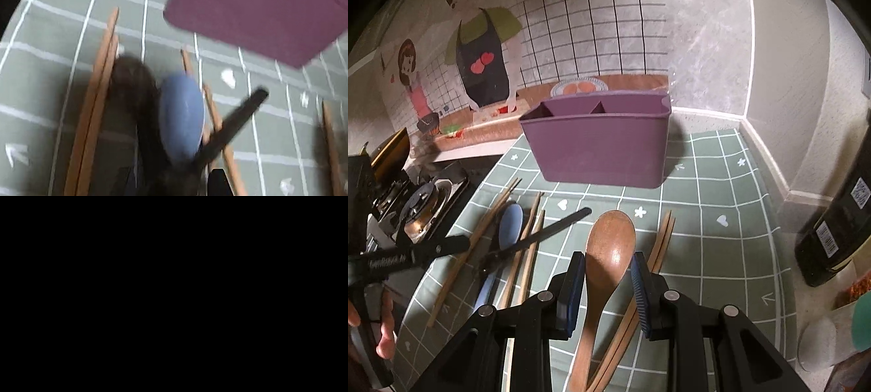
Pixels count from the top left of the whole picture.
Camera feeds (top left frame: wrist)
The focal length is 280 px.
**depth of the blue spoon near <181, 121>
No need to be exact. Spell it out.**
Seven inches.

